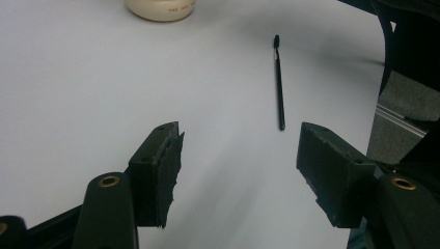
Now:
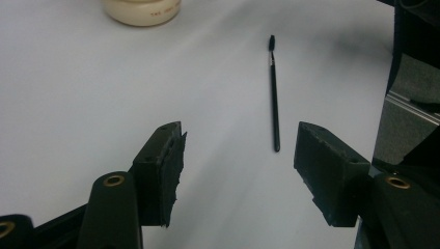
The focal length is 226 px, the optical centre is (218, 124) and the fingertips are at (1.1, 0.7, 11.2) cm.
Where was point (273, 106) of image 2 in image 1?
[279, 95]
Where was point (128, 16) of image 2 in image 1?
[147, 10]
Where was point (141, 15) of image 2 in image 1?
[160, 10]
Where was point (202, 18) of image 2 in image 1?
[215, 17]
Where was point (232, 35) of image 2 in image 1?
[241, 33]
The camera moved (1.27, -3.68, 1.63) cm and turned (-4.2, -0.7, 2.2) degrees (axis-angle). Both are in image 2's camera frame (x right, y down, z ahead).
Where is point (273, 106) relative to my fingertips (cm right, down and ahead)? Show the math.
Match in image 1: (279, 95)
Lens distortion: small
With the camera's turn undone = (279, 95) rotated by (4.2, 0.7, -2.2) degrees = (281, 75)
Parallax in y = 75 − 106 = -31 px
Pixels from centre = 75 − 124 = -49 px
Depth = (focal length × move down − pixels from centre × move ahead) / parallax = (226 × (-3.68) − (-49) × 1.63) / (-31) = (-831.68 − (-79.87)) / (-31) = -751.81 / (-31) = 24.3 cm
Right of the camera = (x − centre x) × depth / focal length = (273 − 218) × 24.3 / 226 = 5.9 cm
Down from the camera = (y − centre y) × depth / focal length = (106 − 124) × 24.3 / 226 = -1.9 cm
Offset = (right, down, depth) − fingertips = (5.9, -1.9, 24.3) − (1.1, 0.7, 11.2) = (4.8, -2.6, 13.1) cm
If I closed now, would that point be between the fingertips? no
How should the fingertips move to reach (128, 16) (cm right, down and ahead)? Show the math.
Match in image 1: (147, 10)
Lens distortion: small
With the camera's turn undone = (147, 10) rotated by (4.2, 0.7, -2.2) degrees = (142, -8)
Parallax in y = -8 − 16 = -24 px
Pixels from centre = -8 − 124 = -132 px
Depth = (focal length × move down − pixels from centre × move ahead) / parallax = (226 × (-3.68) − (-132) × 1.63) / (-24) = (-831.68 − (-215.16)) / (-24) = -616.52 / (-24) = 25.7 cm
Right of the camera ≈ -10.5 cm
Down from the camera ≈ -12.4 cm
Offset = (right, down, depth) − fingertips = (-10.5, -12.4, 25.7) − (1.1, 0.7, 11.2) = (-11.6, -13.1, 14.5) cm
If I closed now, would that point be between the fingertips? no
